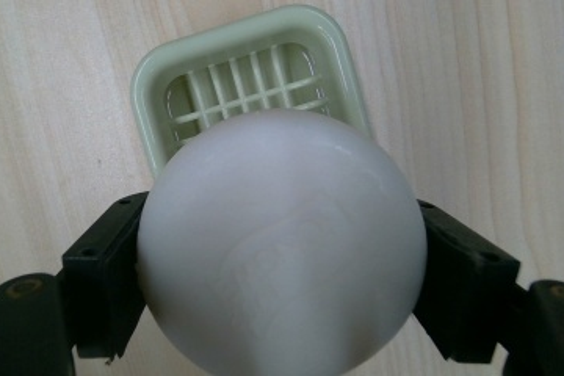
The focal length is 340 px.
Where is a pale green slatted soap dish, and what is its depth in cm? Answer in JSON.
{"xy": [270, 61], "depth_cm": 13.9}
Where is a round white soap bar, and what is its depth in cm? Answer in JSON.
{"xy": [281, 254], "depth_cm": 6.6}
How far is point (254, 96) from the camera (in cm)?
14.1
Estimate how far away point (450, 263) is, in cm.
7.0
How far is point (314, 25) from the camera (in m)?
0.12
